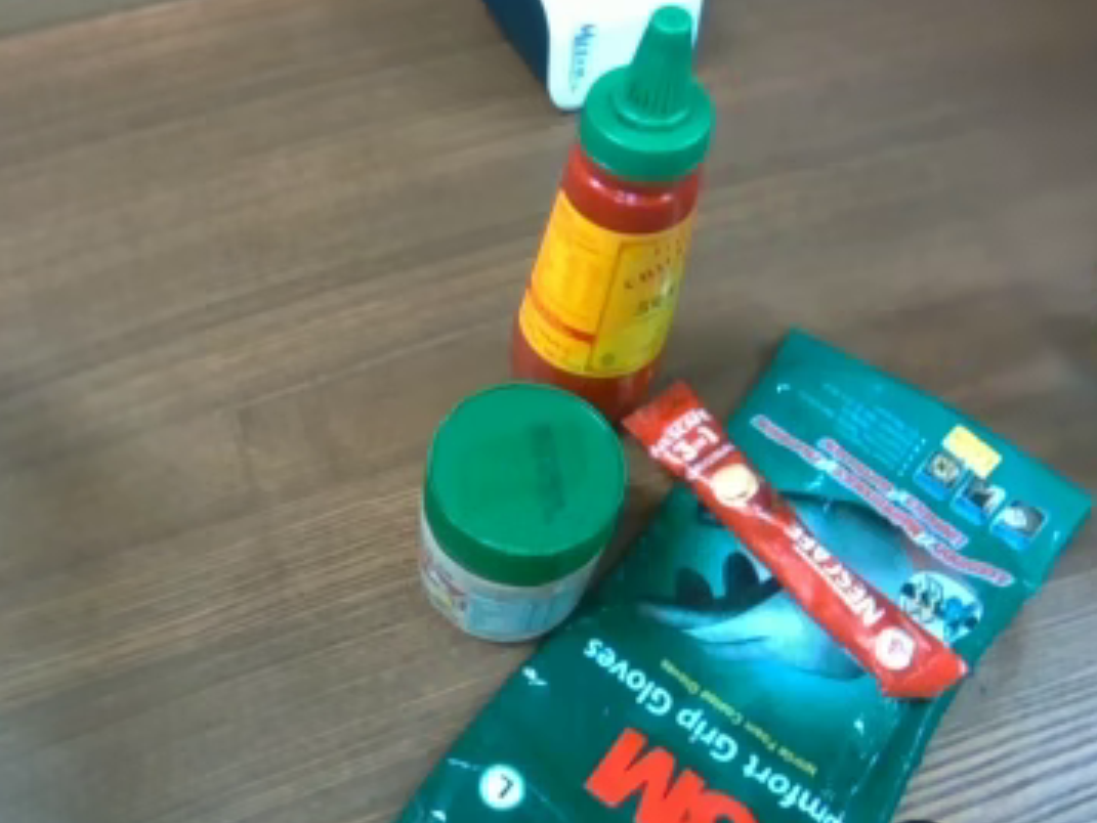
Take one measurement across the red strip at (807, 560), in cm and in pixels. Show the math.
Physical size: about 15.3 cm
Edges: (651, 404), (940, 693)
Apparent size = sqrt((940 - 651)^2 + (693 - 404)^2) = 409 px
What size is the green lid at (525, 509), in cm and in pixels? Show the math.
Physical size: about 6.8 cm
Edges: (525, 385), (525, 585)
Apparent size = 585 - 385 = 200 px
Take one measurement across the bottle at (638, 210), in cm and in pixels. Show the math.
Physical size: about 4.5 cm
Edges: (561, 186), (690, 227)
Apparent size = sqrt((690 - 561)^2 + (227 - 186)^2) = 135 px
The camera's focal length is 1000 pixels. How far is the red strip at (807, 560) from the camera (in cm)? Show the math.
Depth = focal length * physical size / apparent size = 1000 * 15.3 / 409 = 37.4 cm
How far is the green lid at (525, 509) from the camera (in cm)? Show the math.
Depth = focal length * physical size / apparent size = 1000 * 6.8 / 200 = 34.0 cm
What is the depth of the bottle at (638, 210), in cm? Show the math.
Depth = focal length * physical size / apparent size = 1000 * 4.5 / 135 = 33.3 cm
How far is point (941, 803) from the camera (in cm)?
36.0
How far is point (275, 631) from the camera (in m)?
0.390
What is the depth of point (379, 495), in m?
0.417
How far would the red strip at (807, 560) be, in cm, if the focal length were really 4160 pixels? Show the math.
Depth = focal length * physical size / apparent size = 4160 * 15.3 / 409 = 155.6 cm
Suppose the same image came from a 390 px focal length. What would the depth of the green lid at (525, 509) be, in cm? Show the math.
Depth = focal length * physical size / apparent size = 390 * 6.8 / 200 = 13.3 cm
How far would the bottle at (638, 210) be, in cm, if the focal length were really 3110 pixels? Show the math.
Depth = focal length * physical size / apparent size = 3110 * 4.5 / 135 = 103.7 cm
